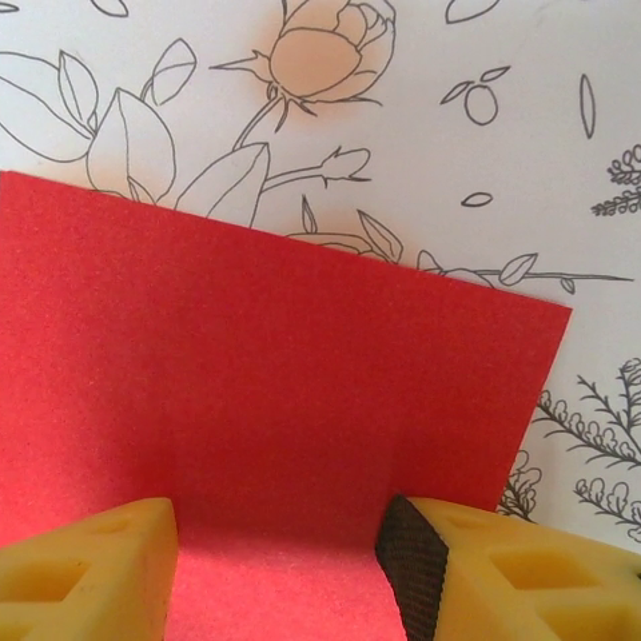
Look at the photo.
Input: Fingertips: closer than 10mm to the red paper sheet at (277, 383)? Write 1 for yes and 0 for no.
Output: 0
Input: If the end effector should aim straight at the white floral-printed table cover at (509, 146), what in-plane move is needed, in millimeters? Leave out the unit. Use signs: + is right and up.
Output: [32, 63]
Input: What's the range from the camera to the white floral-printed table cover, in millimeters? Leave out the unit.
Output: 76
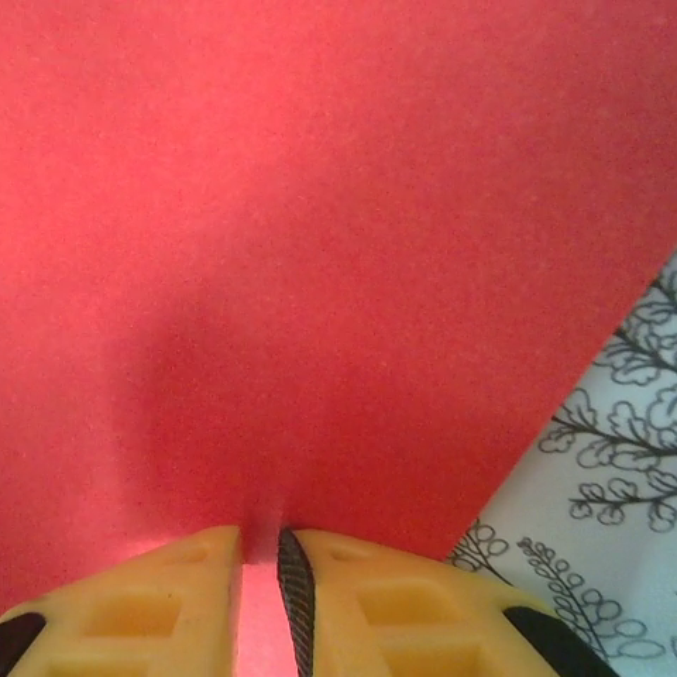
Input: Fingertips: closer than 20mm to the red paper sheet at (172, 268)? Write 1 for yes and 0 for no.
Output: 0
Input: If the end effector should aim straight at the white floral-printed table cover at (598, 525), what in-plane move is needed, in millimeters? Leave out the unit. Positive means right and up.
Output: [37, 26]
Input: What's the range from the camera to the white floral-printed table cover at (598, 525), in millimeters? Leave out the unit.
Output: 63
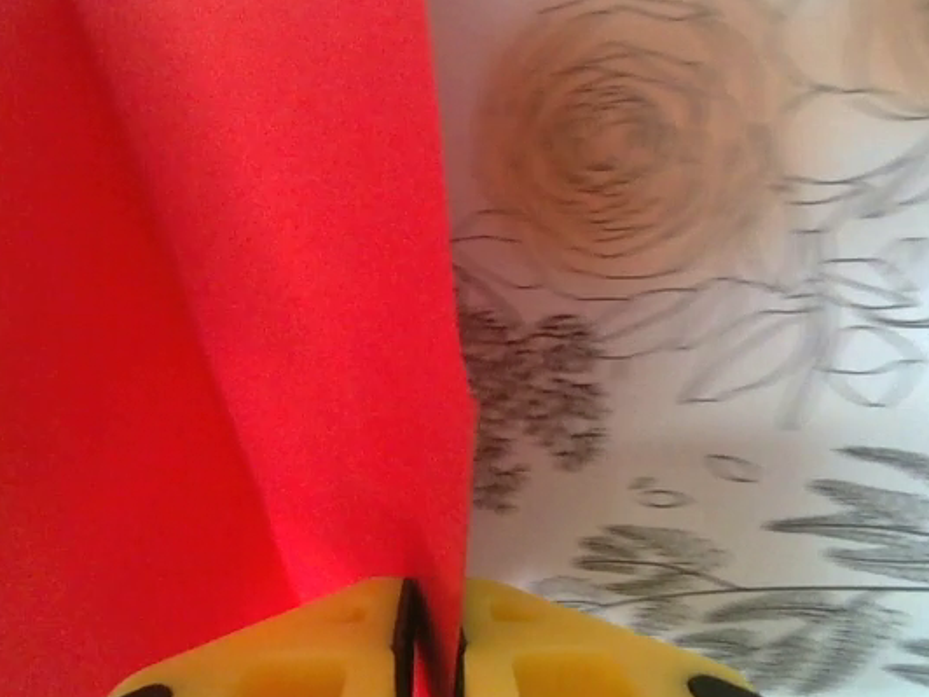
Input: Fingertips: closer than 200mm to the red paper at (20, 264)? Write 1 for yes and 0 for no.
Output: 1
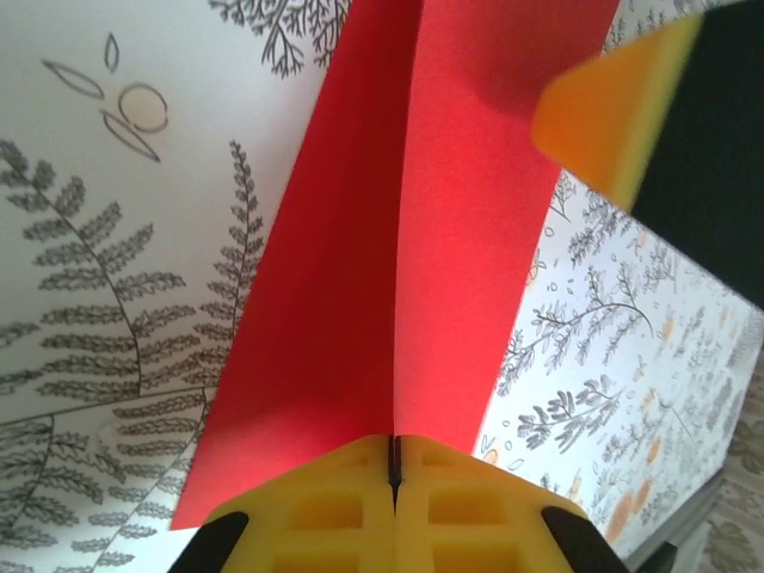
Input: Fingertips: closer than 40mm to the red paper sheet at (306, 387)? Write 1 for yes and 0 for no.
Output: 1
